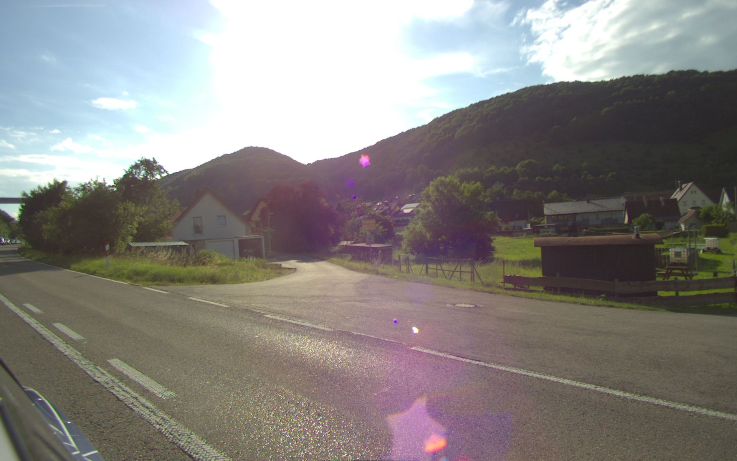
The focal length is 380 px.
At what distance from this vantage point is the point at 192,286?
12.6 meters

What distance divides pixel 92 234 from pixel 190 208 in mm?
22407

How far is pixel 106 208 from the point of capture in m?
24.6

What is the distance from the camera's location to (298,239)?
53.9m

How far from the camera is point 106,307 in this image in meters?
8.02

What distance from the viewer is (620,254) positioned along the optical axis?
1244cm

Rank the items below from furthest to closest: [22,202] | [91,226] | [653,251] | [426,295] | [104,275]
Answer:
1. [22,202]
2. [91,226]
3. [104,275]
4. [653,251]
5. [426,295]

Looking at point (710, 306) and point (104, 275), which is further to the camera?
point (104, 275)

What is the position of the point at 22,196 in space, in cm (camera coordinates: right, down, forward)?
(-4258, -403, 4786)

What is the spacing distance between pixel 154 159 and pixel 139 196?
412 cm

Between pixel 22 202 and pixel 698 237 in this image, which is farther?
pixel 698 237

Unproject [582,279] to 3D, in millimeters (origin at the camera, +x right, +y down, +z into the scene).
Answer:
(7062, 1556, 12309)

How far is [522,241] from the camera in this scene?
70.1 meters

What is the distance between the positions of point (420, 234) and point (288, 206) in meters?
20.9

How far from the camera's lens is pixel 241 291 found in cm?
1044

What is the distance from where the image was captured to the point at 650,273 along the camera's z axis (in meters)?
12.1

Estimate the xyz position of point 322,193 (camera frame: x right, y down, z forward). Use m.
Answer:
(-5.68, -4.85, 53.70)

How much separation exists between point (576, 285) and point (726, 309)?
3612 millimetres

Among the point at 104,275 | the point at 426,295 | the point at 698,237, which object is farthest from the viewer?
the point at 698,237

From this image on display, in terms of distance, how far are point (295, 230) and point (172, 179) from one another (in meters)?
19.9

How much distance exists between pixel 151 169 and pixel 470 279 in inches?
1040

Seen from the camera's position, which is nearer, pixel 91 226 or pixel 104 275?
pixel 104 275

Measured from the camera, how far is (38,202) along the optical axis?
1903 inches
